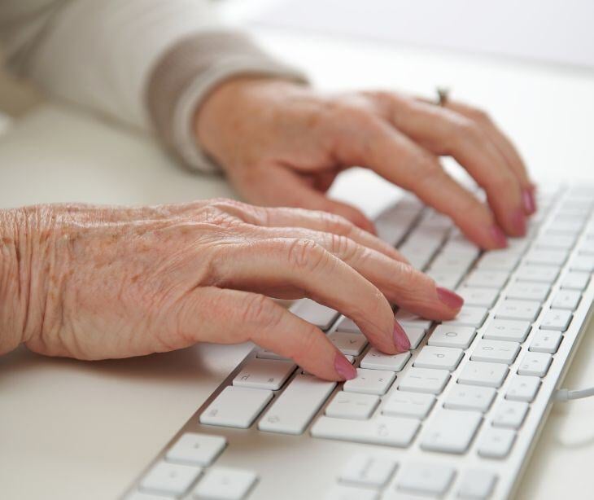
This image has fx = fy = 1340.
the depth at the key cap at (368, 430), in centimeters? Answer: about 39.9 centimeters
